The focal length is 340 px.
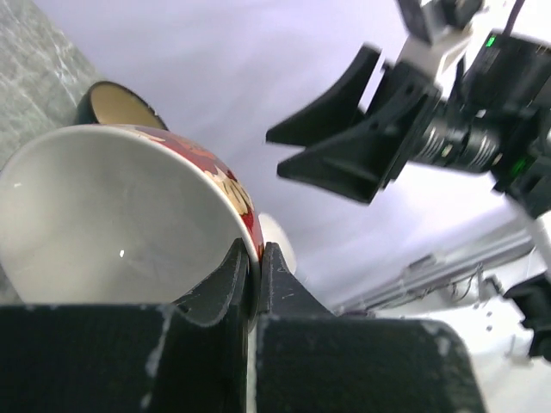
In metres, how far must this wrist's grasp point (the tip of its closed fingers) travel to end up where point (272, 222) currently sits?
0.461

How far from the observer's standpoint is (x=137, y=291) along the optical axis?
6.87 inches

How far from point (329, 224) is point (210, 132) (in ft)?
1.043

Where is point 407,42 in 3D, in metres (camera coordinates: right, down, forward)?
(0.110, -0.137, 0.274)

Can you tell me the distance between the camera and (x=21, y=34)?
0.394 meters

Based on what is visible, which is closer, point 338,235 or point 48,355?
point 48,355

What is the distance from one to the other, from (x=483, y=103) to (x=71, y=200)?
306mm

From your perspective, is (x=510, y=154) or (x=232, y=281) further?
(x=510, y=154)

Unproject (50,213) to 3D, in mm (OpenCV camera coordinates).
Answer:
(-95, 2, 142)

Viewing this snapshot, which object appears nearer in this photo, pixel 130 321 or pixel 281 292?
pixel 130 321

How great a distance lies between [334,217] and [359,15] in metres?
0.378

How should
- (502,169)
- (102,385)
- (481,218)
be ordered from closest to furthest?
(102,385), (502,169), (481,218)

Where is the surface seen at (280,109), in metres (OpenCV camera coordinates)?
(0.010, -0.167, 0.570)

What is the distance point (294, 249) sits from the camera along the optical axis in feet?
2.508

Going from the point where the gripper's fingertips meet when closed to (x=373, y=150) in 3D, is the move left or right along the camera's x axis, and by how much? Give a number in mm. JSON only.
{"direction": "right", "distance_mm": 82}

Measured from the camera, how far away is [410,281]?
793 mm

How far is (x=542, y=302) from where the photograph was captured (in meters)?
0.431

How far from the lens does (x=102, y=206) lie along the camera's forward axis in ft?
0.520

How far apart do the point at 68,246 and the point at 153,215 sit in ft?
0.131

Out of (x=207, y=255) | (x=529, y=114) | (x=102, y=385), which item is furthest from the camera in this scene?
(x=529, y=114)

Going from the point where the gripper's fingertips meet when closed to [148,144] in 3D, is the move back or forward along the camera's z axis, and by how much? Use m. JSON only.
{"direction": "back", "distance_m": 0.037}

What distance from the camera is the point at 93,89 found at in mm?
351

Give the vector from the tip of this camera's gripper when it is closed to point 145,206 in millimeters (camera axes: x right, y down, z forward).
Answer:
(-57, -19, 16)

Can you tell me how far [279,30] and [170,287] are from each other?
45.0 cm

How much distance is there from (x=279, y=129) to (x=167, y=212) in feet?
0.550

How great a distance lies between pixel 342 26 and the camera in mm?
499

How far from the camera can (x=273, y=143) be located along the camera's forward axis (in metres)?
0.314
